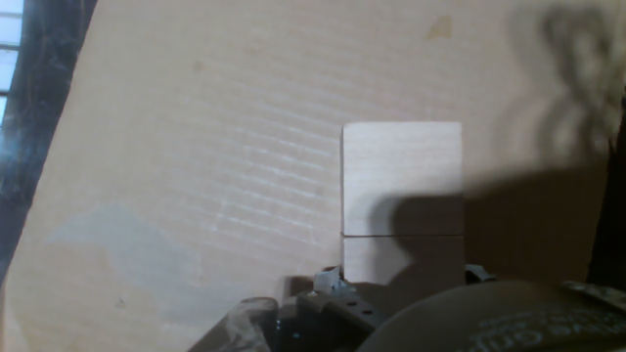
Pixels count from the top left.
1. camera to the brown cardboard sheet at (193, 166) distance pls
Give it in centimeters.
23.9 cm
